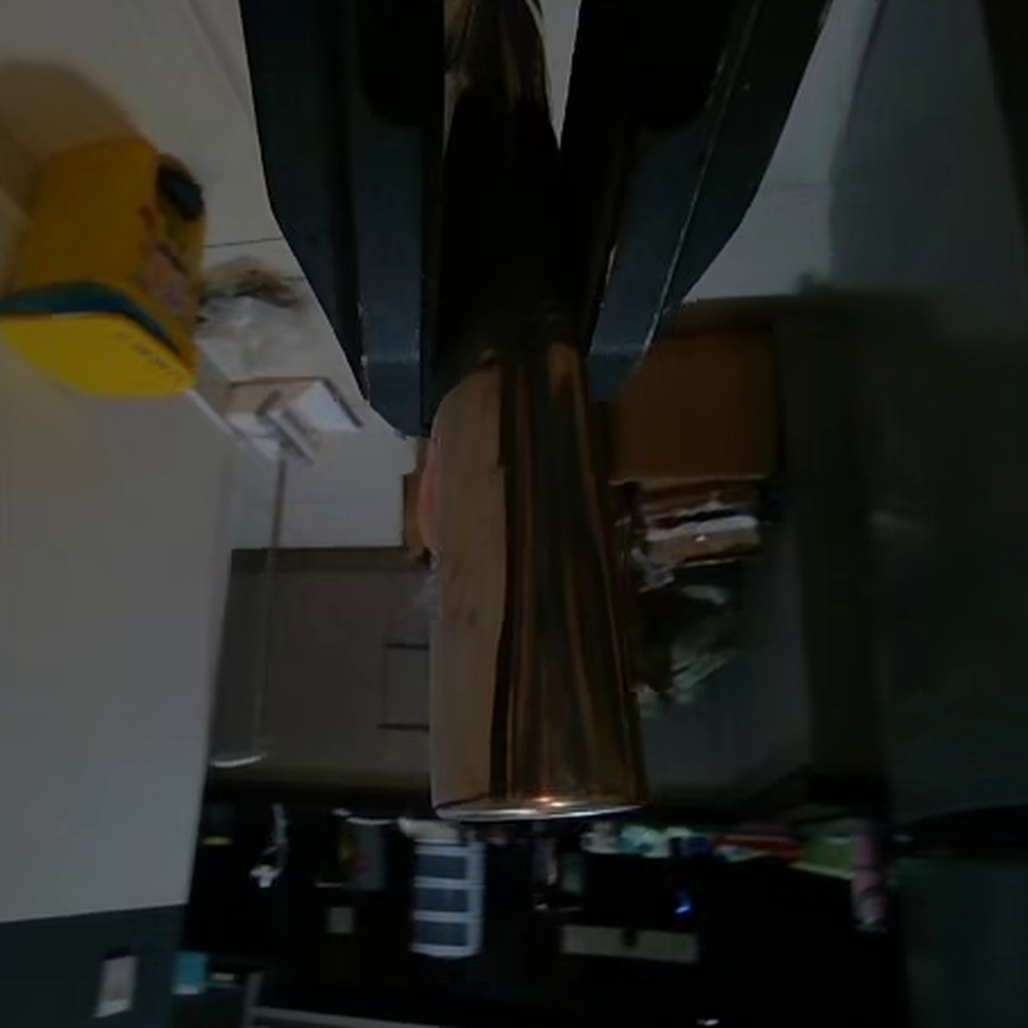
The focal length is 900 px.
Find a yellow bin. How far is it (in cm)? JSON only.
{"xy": [100, 305], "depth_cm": 93.2}
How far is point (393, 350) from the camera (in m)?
0.078
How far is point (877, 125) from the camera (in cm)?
82.8
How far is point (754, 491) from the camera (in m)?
1.193
